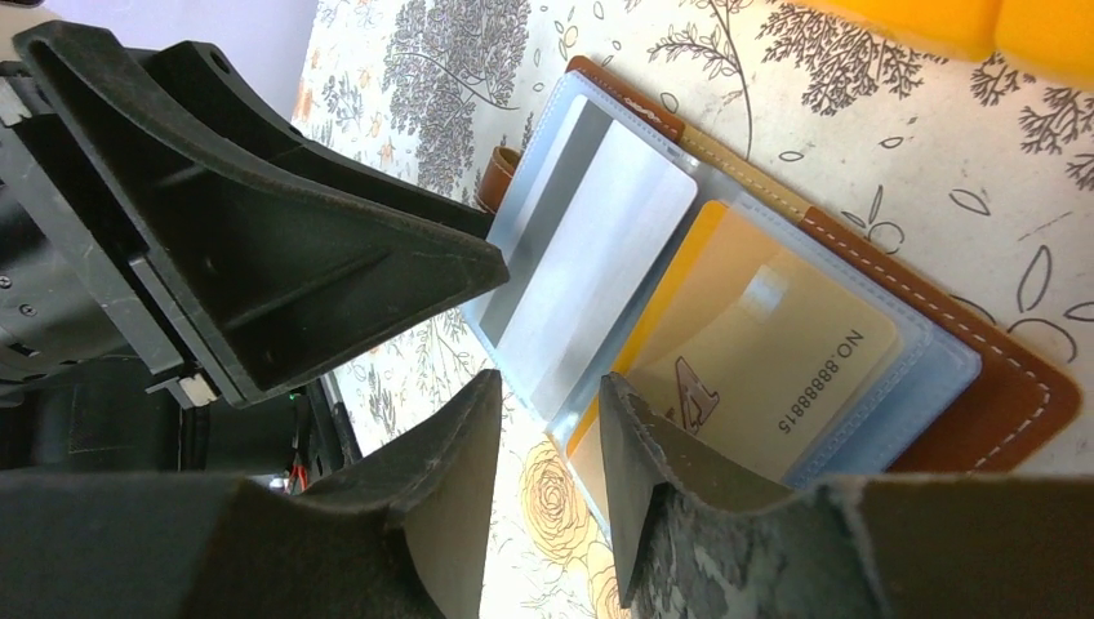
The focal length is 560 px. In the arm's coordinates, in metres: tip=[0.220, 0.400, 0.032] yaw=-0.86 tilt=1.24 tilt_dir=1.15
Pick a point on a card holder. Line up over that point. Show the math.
Card holder: at (1015, 405)
Where the gripper would land: (618, 385)
Offset right in the picture ≈ 0.094 m
Offset up in the picture ≈ -0.006 m
Picture right, in the arm's axes = (cos(yaw), sin(yaw)) = (cos(-0.86), sin(-0.86)) = (0.652, -0.758)
Picture up, in the arm's axes = (-sin(yaw), cos(yaw)) = (0.758, 0.652)
Move = offset right × picture right + offset up × picture up = 0.094 × (0.652, -0.758) + (-0.006) × (0.758, 0.652) = (0.057, -0.075) m
Goal = tip + move = (0.220, 0.400) + (0.057, -0.075) = (0.277, 0.325) m
Length of the move = √(0.057² + (-0.075)²) = 0.094 m
Lined up already (within 0.02 m)? 0.094 ≥ 0.02, so no
